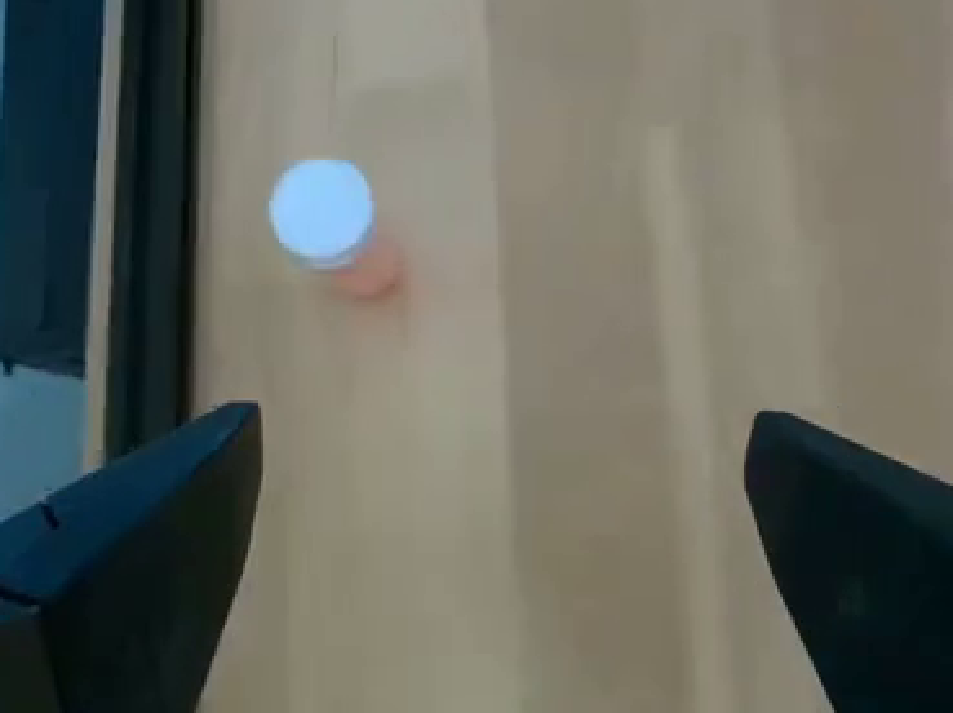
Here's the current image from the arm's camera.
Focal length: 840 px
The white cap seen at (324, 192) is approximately 2.6 cm in width.
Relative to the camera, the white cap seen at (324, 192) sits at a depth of 20.8 cm.
